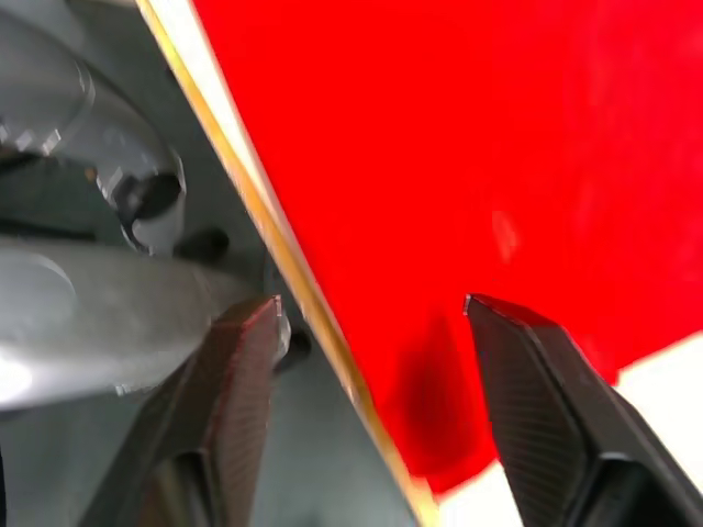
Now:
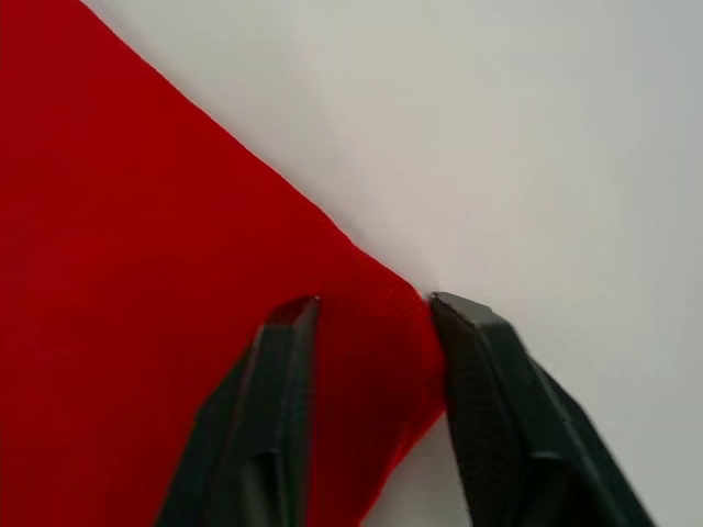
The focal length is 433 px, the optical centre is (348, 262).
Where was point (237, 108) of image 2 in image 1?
out of view
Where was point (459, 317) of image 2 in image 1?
on the gripper
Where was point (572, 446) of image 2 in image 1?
on the gripper
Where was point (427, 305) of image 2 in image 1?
on the gripper
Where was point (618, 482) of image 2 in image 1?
on the gripper
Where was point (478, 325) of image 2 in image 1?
on the gripper
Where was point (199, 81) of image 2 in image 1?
out of view
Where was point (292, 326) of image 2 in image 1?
on the gripper
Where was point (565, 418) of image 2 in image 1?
on the gripper
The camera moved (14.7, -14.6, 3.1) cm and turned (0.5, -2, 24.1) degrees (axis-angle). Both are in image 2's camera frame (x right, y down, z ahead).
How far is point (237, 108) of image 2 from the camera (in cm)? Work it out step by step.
Match in image 1: out of view, so can't triangulate
Depth ≈ 12.5 cm
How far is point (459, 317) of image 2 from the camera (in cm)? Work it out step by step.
Match in image 1: it moves with the camera, so can't triangulate
Depth ≈ 7.8 cm
